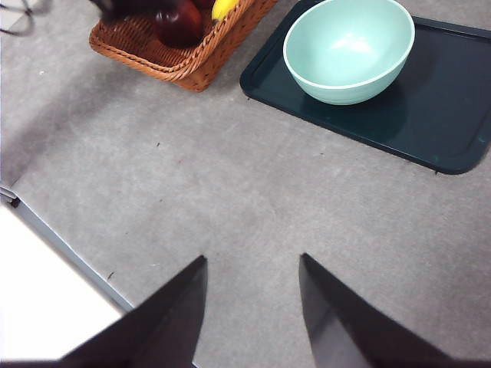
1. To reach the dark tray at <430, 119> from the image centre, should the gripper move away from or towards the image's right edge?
towards
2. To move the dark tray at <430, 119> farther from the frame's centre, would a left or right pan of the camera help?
left
